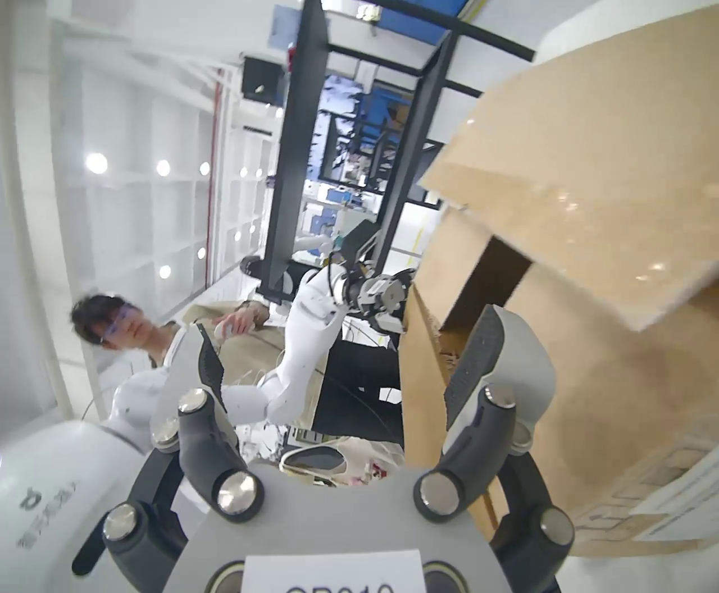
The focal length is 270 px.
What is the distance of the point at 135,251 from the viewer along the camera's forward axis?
4.298m

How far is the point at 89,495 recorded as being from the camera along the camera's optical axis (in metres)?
0.274

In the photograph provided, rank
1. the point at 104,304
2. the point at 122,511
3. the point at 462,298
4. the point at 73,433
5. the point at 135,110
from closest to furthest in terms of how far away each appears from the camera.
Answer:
the point at 122,511 < the point at 462,298 < the point at 73,433 < the point at 104,304 < the point at 135,110

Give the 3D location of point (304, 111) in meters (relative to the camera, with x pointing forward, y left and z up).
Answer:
(0.753, 0.150, 0.512)

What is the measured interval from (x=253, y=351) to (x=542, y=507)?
3.033ft

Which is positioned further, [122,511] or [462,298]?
[462,298]

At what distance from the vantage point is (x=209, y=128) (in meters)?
4.794

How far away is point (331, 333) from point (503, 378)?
1.671 feet

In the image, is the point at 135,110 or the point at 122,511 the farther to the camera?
the point at 135,110

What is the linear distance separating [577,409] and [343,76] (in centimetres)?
398.2

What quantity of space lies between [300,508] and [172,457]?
0.042 m

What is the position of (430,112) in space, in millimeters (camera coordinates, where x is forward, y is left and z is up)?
(670, -185, 453)

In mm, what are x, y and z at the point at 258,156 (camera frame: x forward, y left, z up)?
(5286, 1969, 2675)

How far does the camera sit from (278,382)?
62.7 centimetres

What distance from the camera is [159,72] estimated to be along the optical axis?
3652 mm

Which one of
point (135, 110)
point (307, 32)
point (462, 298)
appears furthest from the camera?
point (135, 110)

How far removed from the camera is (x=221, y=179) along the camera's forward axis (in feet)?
16.452

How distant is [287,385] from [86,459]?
0.357 m

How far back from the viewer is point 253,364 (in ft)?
2.800

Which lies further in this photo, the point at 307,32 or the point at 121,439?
the point at 307,32

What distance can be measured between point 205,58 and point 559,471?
4773 mm

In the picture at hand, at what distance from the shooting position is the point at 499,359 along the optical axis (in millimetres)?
77

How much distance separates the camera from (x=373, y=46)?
3.325 metres
